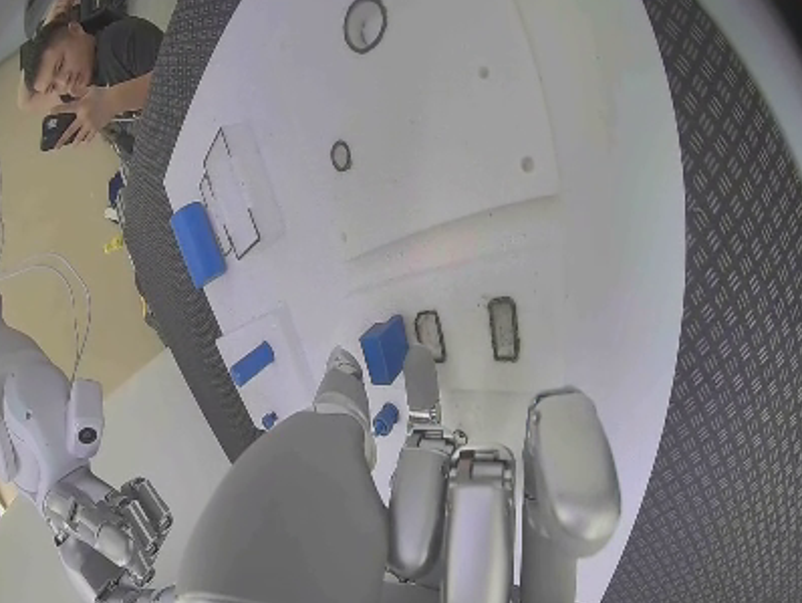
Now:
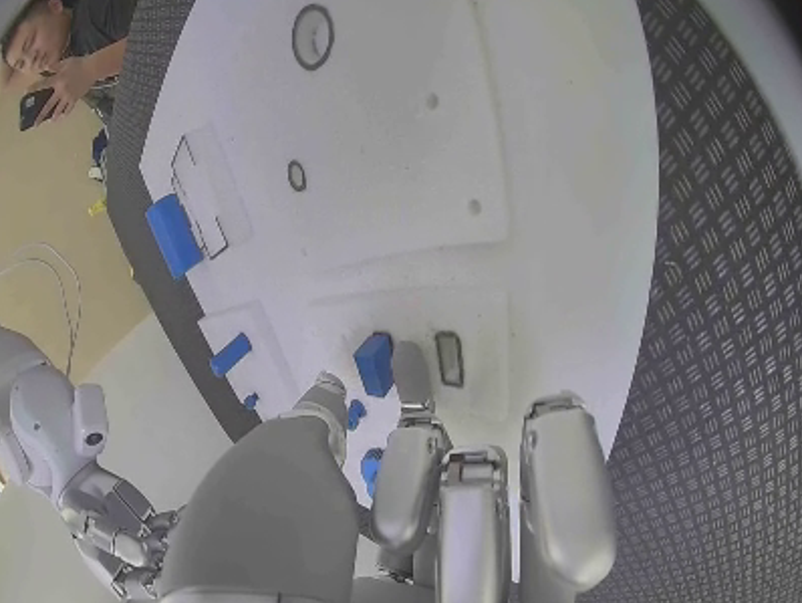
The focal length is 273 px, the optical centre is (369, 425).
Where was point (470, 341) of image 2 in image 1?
[526, 305]
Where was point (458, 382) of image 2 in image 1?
[512, 355]
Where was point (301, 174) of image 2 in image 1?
[346, 153]
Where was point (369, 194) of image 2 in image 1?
[420, 163]
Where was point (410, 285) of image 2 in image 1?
[460, 255]
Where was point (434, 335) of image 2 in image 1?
[487, 304]
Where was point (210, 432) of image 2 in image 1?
[218, 475]
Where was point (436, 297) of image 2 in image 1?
[488, 263]
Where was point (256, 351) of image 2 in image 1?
[279, 361]
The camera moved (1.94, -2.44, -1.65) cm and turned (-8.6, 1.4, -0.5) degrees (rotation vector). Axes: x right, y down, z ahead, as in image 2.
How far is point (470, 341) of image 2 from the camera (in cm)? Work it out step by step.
Same point in image 1: (526, 305)
Lens distortion: too large to triangulate
Depth by eye ≈ 10.9 cm
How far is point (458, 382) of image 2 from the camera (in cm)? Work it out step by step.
Same point in image 1: (512, 355)
Lens distortion: too large to triangulate
Depth by eye ≈ 12.5 cm
